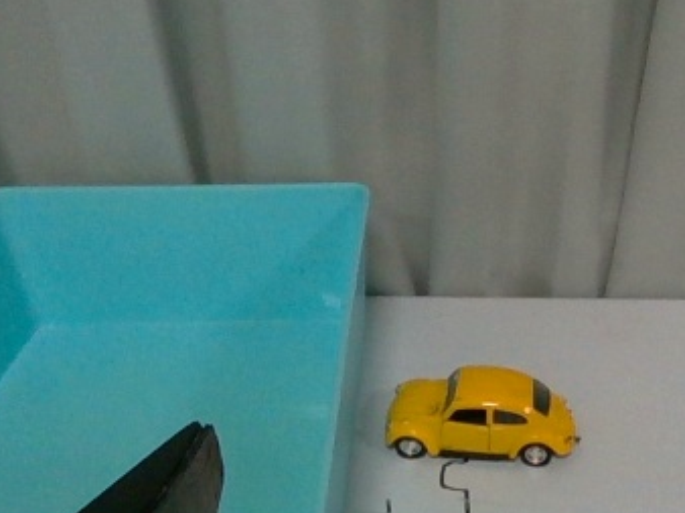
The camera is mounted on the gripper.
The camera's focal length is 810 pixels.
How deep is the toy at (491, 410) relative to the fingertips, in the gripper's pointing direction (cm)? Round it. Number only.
26
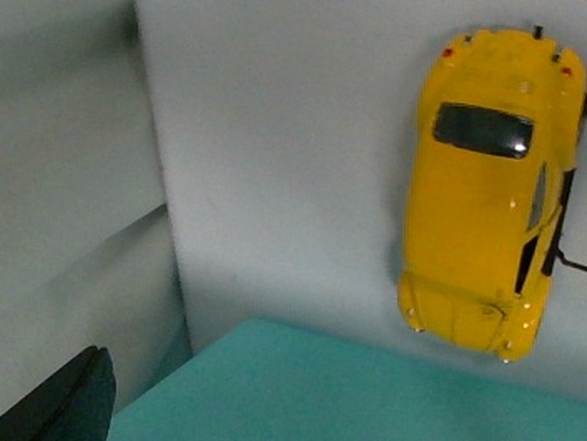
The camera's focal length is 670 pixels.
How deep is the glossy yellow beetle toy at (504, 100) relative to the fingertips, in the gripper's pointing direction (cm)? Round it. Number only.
9
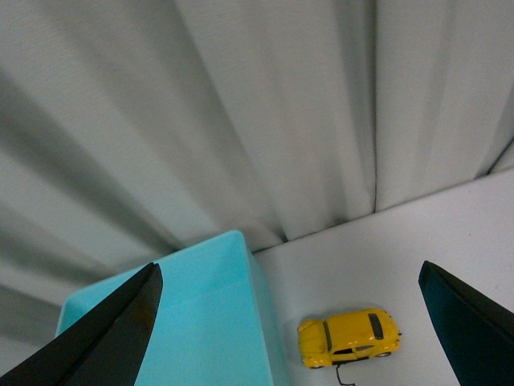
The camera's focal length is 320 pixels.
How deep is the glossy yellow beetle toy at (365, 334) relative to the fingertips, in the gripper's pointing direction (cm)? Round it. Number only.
13
